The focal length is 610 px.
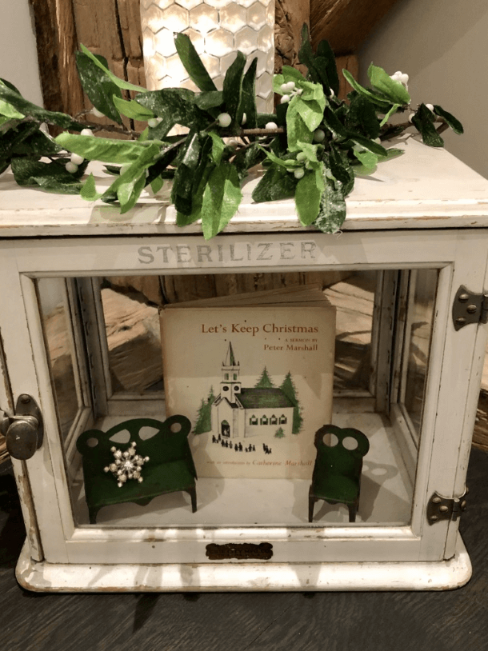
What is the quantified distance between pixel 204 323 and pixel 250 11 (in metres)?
0.36

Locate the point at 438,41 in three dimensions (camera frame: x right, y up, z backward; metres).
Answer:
(0.32, 0.47, -1.00)

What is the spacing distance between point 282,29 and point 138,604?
80 centimetres

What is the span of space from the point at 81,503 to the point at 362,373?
17.1 inches

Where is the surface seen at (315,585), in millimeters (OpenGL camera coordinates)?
(85, -311, -744)

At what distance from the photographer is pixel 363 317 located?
90 centimetres

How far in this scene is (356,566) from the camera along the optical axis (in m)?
0.75

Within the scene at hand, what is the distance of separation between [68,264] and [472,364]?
422mm

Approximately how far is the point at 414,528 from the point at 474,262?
332 mm

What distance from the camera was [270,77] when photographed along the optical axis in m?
0.69

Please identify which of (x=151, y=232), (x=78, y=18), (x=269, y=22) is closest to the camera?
(x=151, y=232)

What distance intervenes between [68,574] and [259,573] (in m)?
0.23

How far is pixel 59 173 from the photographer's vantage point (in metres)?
0.61

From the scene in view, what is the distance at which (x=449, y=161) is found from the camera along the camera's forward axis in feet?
2.22

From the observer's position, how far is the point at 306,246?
0.58 meters

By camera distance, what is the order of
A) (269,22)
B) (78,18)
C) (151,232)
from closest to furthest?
(151,232)
(269,22)
(78,18)

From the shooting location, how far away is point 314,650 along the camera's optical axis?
0.69 meters

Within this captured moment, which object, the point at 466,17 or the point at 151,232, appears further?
the point at 466,17

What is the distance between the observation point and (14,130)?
1.98 ft

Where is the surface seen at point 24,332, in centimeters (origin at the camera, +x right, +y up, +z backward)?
(-23, -1, -62)

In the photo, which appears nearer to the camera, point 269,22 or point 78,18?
point 269,22

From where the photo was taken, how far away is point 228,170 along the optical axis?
550mm
